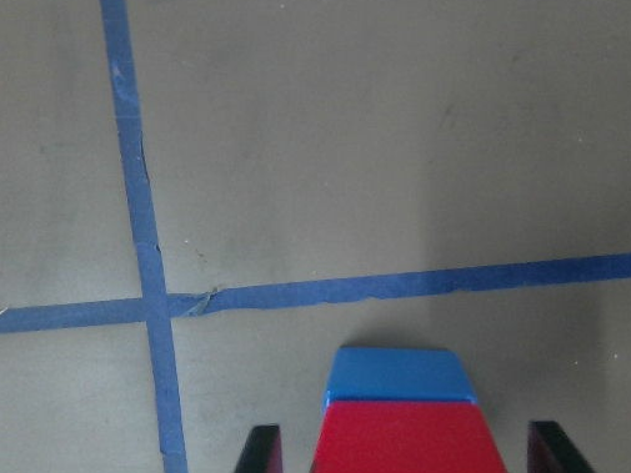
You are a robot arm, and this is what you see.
To line the hand up with the blue block at pixel (366,372), how far left or right, and how far up or down?
=> left 0.4 inches, up 0.3 inches
